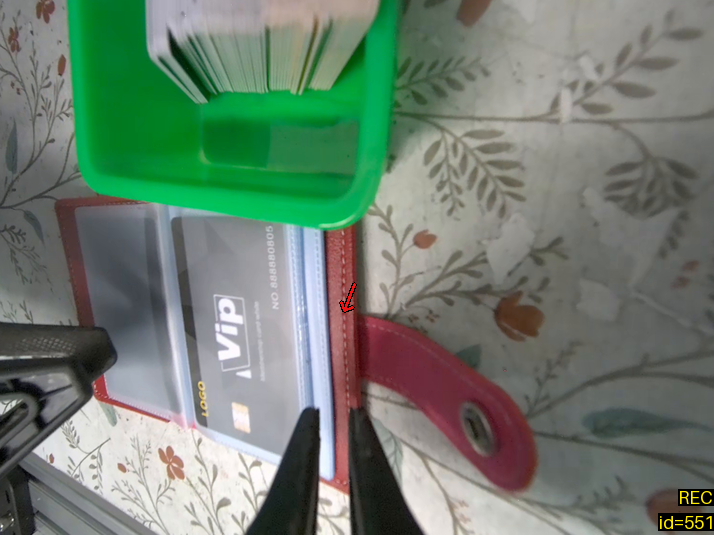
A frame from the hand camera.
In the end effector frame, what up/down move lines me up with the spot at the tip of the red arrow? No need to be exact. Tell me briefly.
The spot at the tip of the red arrow is 2 centimeters up.
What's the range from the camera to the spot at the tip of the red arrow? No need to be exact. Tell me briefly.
Approximately 11 centimeters.
